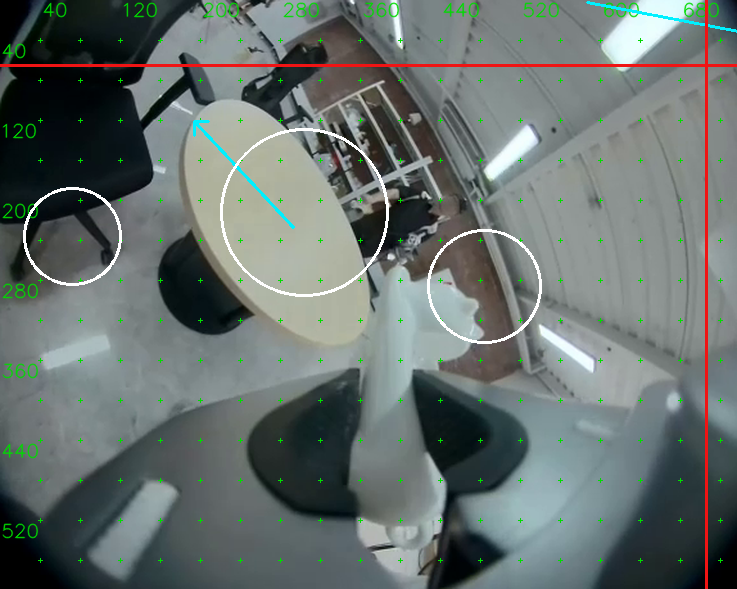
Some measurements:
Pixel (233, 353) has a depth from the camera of 85.3 cm.
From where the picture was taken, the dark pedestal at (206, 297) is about 79.2 cm away.
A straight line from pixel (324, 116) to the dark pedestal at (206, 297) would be 402.0 cm long.
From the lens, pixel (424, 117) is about 270.3 cm away.
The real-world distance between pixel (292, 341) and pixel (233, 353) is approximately 45.6 cm.
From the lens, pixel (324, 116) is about 283.7 cm away.
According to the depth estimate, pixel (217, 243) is 26.4 cm from the camera.
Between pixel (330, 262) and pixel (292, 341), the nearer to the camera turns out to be pixel (330, 262).
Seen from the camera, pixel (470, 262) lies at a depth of 320.7 cm.
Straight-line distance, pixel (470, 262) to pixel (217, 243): 364.6 cm.
